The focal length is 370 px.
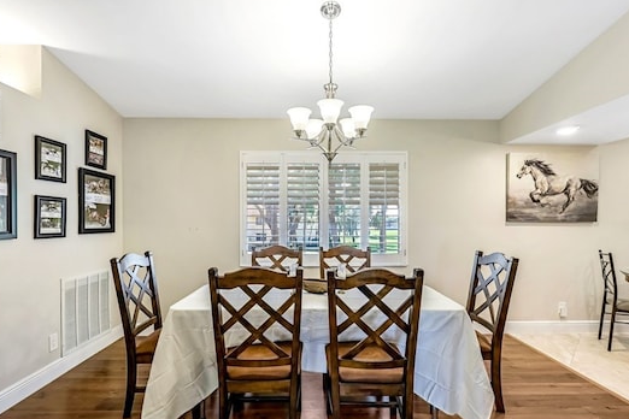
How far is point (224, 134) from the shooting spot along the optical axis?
164 inches

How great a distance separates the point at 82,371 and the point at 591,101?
4684 mm

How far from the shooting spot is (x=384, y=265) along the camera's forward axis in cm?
413

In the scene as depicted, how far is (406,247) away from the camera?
4.16 m

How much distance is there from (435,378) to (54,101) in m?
3.55

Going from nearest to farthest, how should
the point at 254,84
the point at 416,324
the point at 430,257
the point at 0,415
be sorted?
1. the point at 416,324
2. the point at 0,415
3. the point at 254,84
4. the point at 430,257

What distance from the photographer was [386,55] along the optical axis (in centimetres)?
311

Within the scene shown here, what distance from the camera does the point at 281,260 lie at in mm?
3343

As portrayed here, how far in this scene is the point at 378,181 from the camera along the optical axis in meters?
4.15

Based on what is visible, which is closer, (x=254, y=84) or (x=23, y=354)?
(x=23, y=354)

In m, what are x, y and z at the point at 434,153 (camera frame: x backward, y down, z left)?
(-4.23, -0.63, -1.35)

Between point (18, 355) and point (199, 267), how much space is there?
5.84ft

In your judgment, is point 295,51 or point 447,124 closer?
point 295,51

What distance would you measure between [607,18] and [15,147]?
4.30 metres

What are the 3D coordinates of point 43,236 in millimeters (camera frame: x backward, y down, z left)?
(-2871, 215, 2120)

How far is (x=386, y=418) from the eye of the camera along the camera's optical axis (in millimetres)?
2362

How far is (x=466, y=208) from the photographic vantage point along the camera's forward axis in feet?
13.8

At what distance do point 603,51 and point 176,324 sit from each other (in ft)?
11.7

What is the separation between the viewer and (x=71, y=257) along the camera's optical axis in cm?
322

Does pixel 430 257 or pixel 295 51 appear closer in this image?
pixel 295 51

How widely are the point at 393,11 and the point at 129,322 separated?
269cm

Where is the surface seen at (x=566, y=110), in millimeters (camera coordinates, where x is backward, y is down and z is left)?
(-3229, -842, -2149)

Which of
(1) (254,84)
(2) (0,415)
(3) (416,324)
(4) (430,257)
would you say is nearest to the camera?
(3) (416,324)
